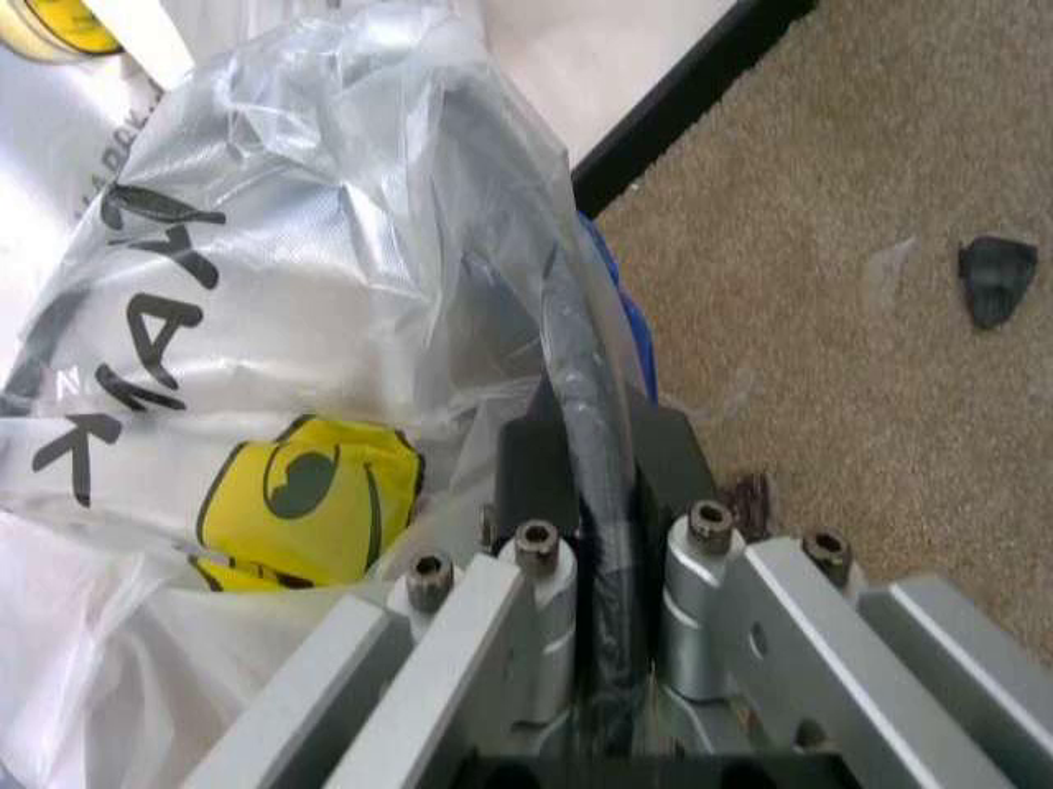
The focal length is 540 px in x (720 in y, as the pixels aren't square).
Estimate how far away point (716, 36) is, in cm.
40.3
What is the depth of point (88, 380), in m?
0.161
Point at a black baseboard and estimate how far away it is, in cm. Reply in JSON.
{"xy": [622, 156], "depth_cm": 45.4}
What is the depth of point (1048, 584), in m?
0.275
